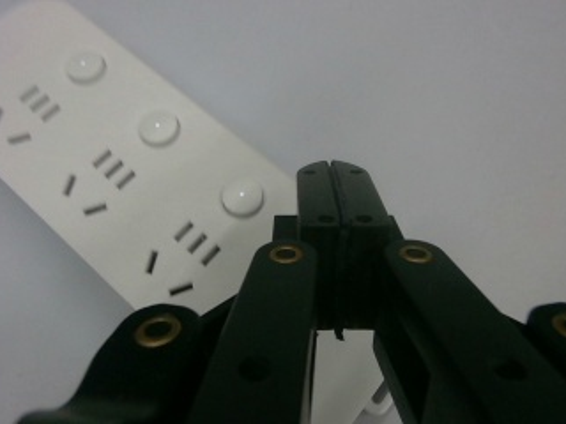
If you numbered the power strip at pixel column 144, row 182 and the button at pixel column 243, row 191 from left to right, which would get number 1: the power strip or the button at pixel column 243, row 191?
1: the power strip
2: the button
1

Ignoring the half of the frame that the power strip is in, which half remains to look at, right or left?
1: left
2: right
2

